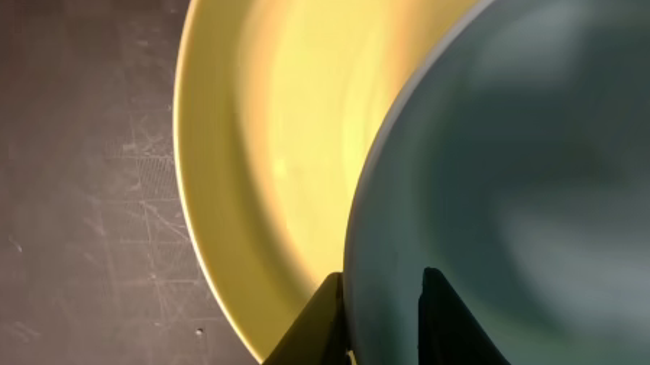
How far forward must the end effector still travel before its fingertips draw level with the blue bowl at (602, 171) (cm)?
2.8
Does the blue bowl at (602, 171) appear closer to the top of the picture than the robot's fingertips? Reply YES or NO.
YES.
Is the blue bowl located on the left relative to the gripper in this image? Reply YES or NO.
NO.
